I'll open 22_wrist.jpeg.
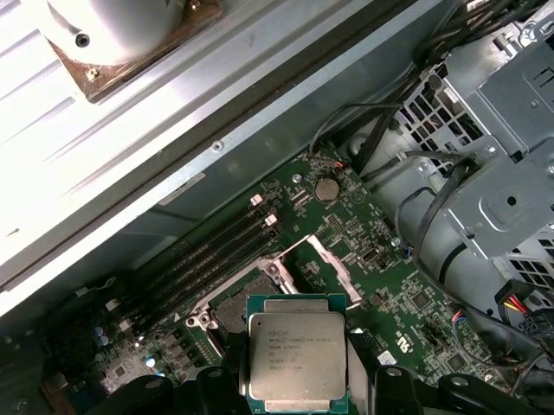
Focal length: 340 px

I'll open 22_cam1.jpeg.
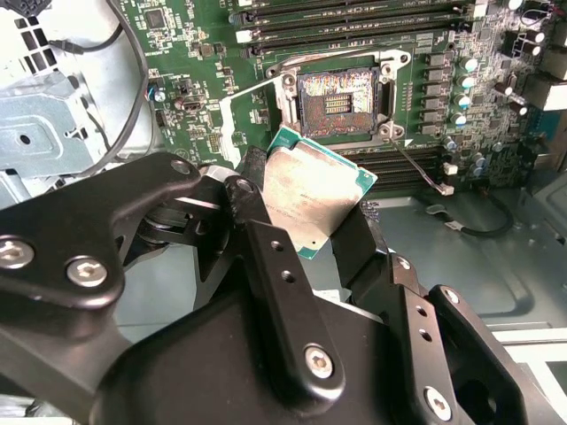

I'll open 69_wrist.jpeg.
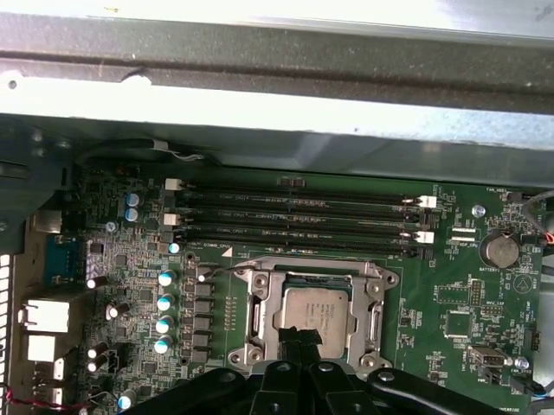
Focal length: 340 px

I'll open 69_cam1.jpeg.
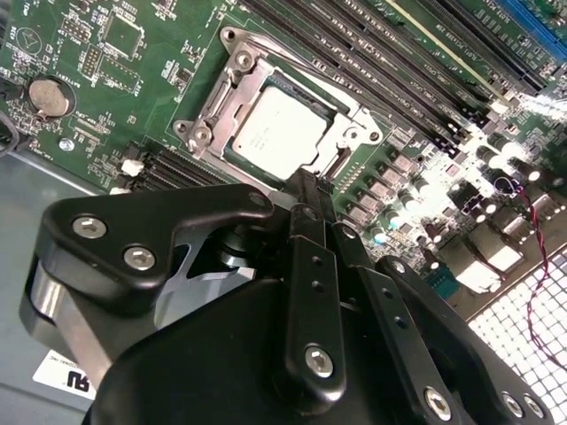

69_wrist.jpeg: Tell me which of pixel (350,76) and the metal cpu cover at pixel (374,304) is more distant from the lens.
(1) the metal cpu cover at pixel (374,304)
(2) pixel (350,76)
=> 1
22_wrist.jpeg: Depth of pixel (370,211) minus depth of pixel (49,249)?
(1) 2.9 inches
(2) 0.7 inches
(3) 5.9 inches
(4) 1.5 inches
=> 3
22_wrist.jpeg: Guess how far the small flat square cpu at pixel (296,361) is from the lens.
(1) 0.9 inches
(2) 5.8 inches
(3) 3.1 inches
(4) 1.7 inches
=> 2
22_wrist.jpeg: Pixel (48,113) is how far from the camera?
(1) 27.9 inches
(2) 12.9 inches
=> 2
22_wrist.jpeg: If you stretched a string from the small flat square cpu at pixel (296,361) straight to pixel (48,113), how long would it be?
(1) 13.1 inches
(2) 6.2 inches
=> 1
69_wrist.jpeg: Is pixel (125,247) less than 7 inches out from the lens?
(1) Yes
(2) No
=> 2
